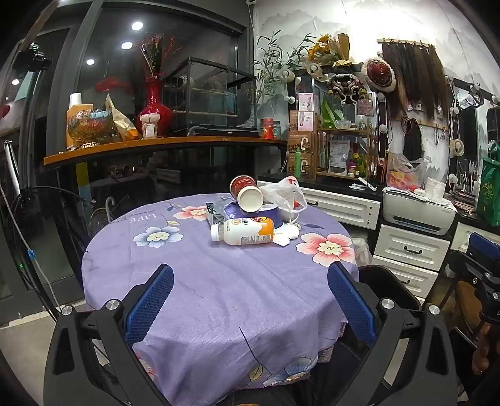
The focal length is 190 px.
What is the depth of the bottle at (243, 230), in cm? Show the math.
Real size ≈ 14.0 cm
Edge pixels: (211, 233), (273, 229)
Apparent size = √((273 - 211)² + (233 - 229)²) = 62 px
Depth = focal length × real size / apparent size = 190 × 14.0 / 62 = 42.9 cm
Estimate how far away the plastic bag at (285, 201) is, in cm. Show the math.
Real size ≈ 11.2 cm
Edge pixels: (278, 182), (292, 220)
Apparent size = √((292 - 278)² + (220 - 182)²) = 40 px
Depth = focal length × real size / apparent size = 190 × 11.2 / 40 = 53.2 cm
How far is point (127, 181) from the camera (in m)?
1.571
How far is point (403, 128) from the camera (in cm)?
85.7
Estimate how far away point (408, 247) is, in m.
0.707
